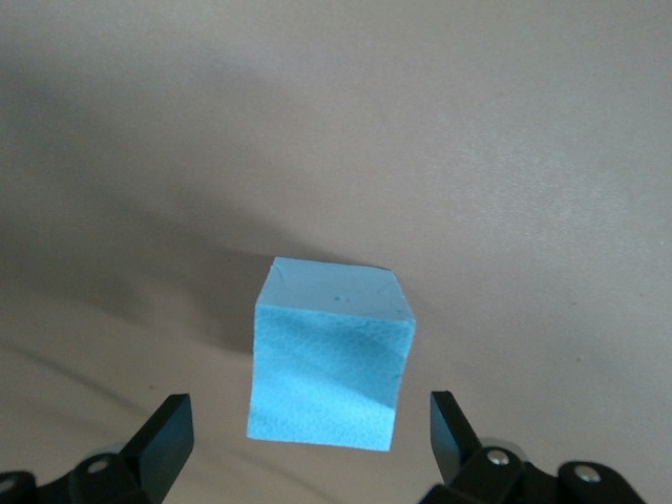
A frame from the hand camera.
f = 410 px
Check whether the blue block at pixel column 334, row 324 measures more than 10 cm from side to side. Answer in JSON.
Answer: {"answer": false}
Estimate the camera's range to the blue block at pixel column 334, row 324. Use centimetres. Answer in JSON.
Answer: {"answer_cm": 14.2}
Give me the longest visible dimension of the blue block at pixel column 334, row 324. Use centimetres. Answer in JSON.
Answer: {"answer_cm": 7.6}
